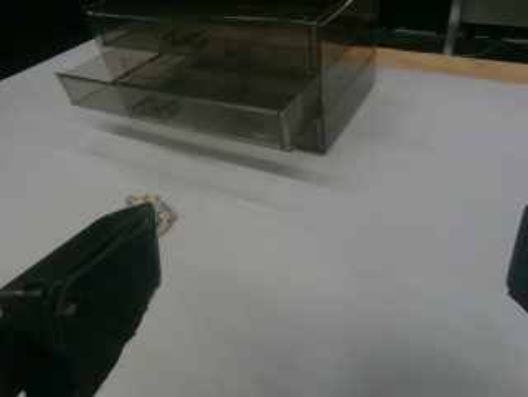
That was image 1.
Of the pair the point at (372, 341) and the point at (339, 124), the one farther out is the point at (339, 124).
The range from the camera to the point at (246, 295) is 0.213 m.
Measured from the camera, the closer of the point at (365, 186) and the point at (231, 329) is the point at (231, 329).
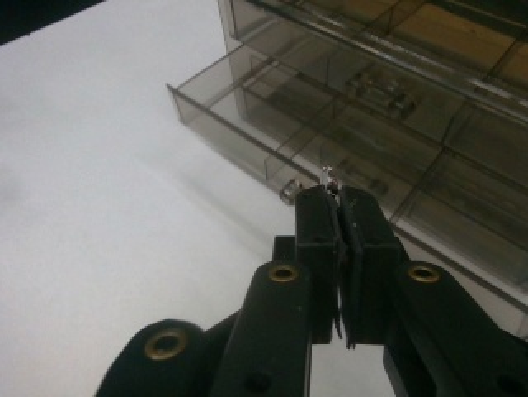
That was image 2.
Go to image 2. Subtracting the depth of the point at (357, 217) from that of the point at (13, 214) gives 0.175 m.
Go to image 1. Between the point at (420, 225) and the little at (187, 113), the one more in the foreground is the point at (420, 225).
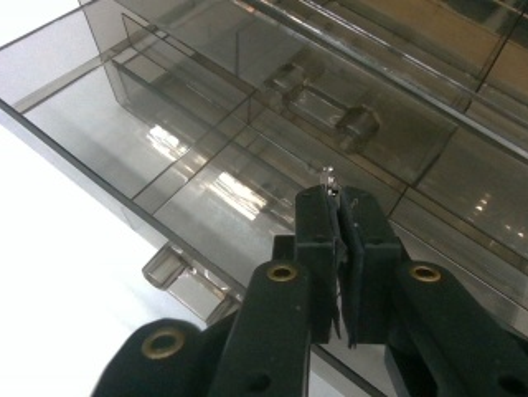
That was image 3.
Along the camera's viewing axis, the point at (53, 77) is 0.156 m out.
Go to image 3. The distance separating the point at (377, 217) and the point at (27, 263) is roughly 0.153 m.
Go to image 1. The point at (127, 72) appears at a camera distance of 0.361 m.
